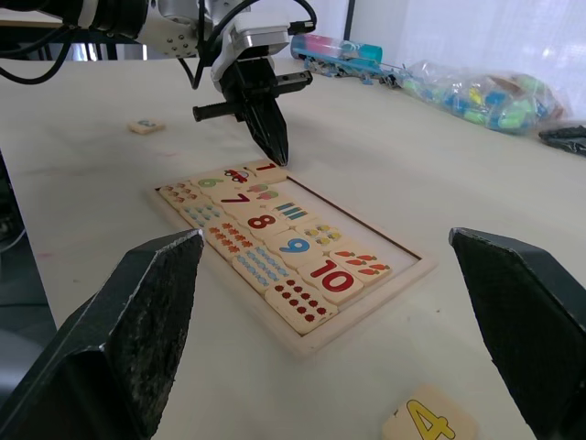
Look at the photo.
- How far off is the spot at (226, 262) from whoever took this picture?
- 23.6 centimetres
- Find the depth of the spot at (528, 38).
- 74.9 centimetres
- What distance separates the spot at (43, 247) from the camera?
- 23.4 centimetres
